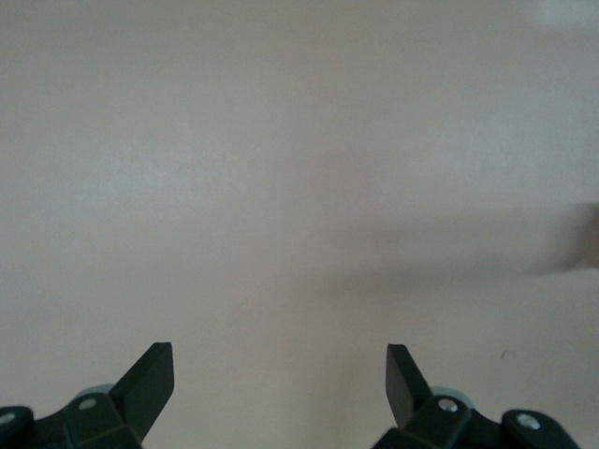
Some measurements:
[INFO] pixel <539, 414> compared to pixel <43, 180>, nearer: pixel <539, 414>
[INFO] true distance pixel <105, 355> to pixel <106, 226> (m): 0.224
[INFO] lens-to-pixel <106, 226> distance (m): 0.604
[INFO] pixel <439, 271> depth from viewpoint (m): 0.638
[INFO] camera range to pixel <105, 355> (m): 0.622
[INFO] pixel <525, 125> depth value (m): 0.623
